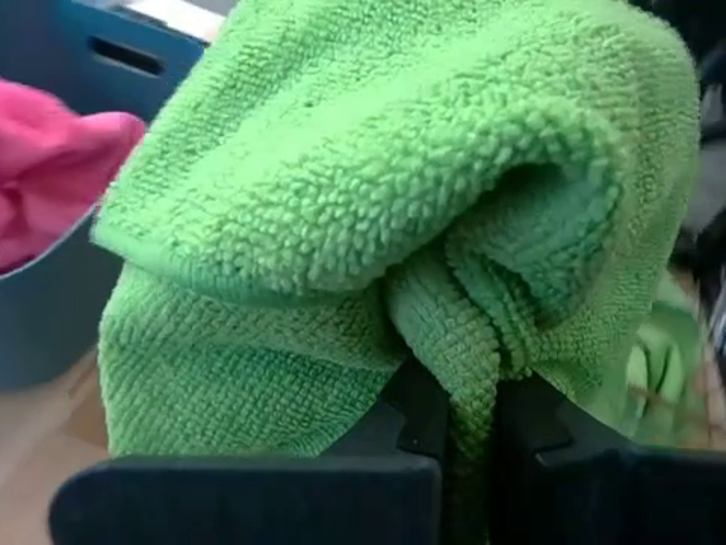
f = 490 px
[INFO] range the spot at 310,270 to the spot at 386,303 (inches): 0.7
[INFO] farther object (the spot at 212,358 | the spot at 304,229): spot at 212,358
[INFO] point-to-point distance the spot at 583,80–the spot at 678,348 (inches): 13.7
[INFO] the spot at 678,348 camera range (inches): 13.7
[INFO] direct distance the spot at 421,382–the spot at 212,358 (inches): 1.9
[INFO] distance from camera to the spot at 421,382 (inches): 3.1
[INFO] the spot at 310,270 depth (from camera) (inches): 3.2
